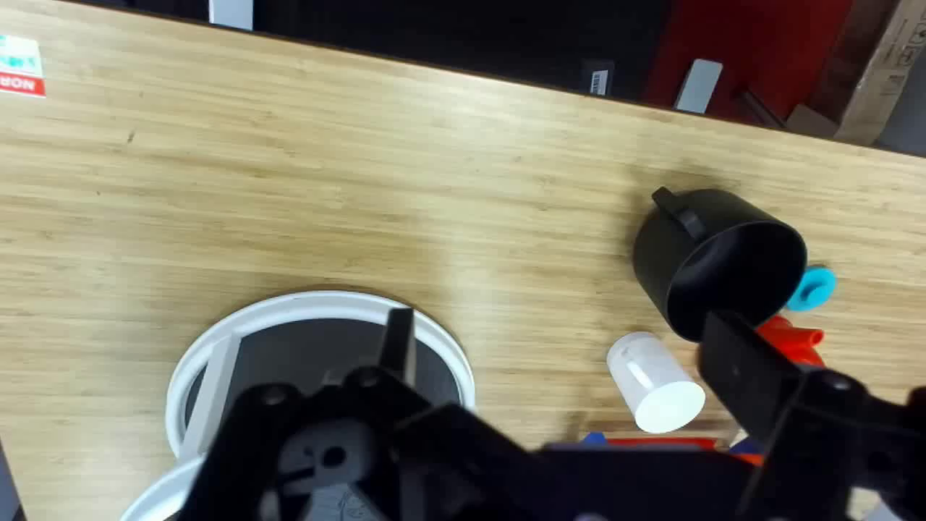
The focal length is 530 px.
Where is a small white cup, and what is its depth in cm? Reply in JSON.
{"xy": [663, 396], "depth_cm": 52.6}
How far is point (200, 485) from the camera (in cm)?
8.4
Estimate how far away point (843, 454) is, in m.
0.09
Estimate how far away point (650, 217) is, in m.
0.51
